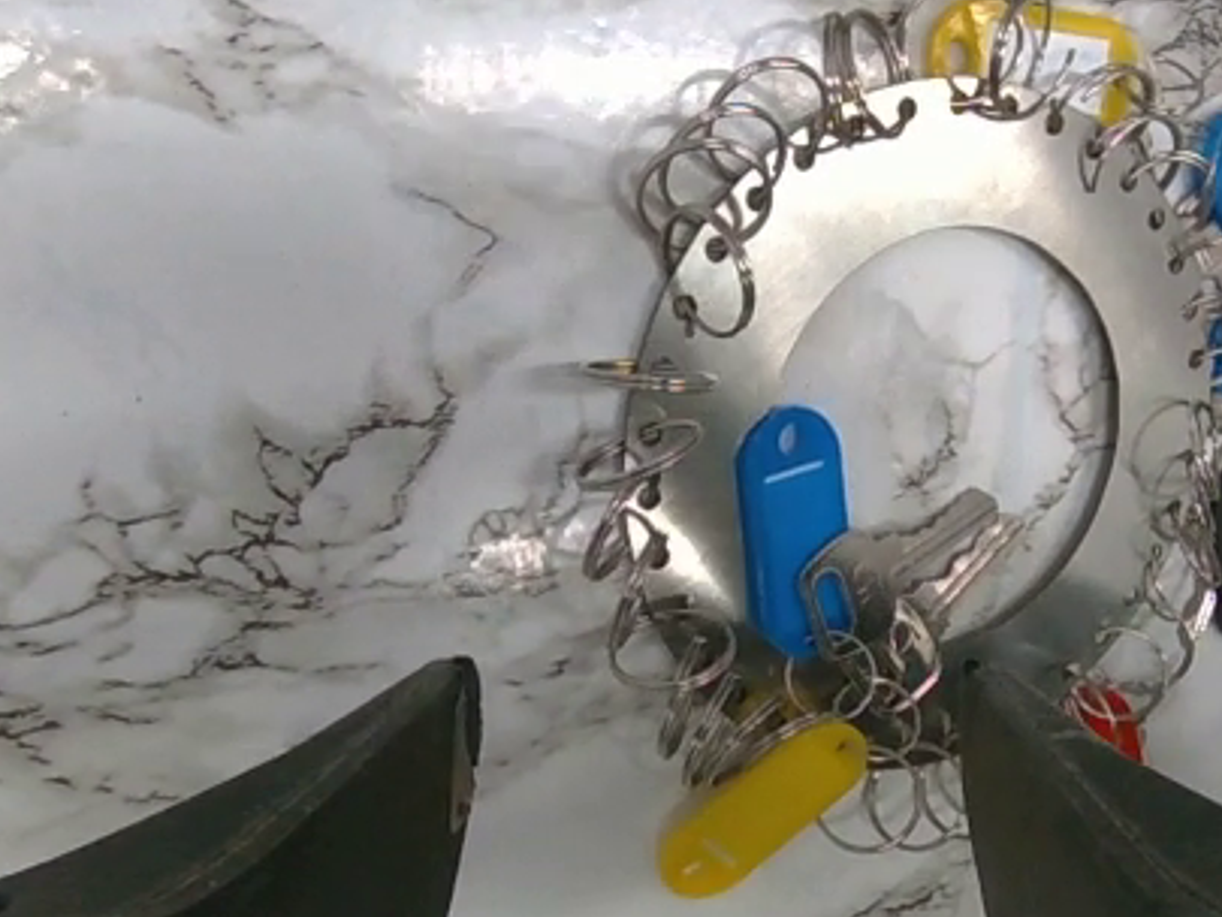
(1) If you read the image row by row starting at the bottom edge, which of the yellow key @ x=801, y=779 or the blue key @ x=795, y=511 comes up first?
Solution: the yellow key
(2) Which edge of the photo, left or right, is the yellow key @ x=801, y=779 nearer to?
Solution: right
